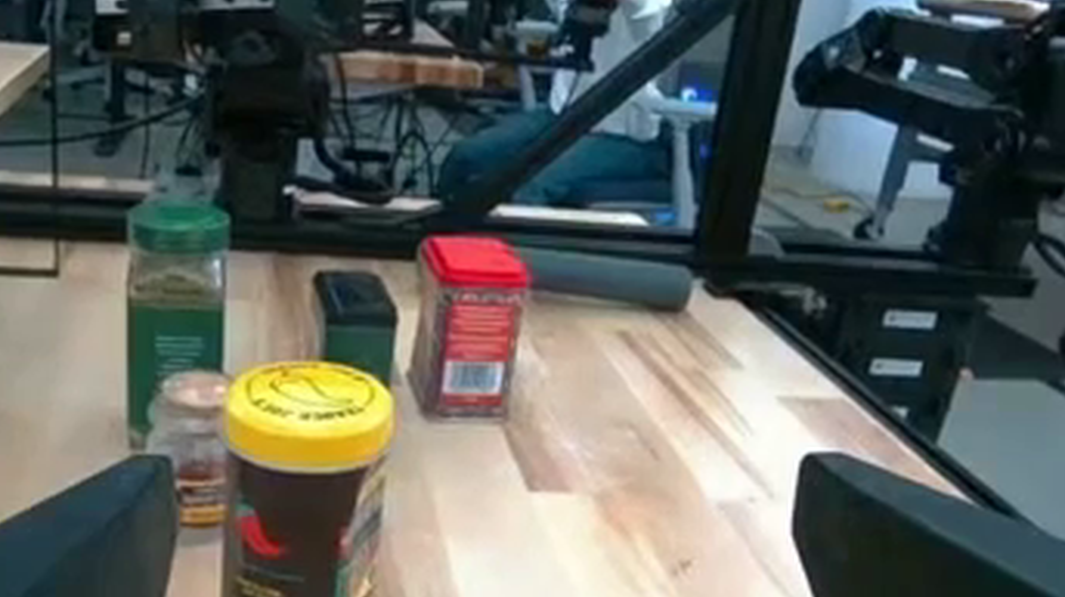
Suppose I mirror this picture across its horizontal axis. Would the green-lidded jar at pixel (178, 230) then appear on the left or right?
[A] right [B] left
B
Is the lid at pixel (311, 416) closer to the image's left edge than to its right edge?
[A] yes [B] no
A
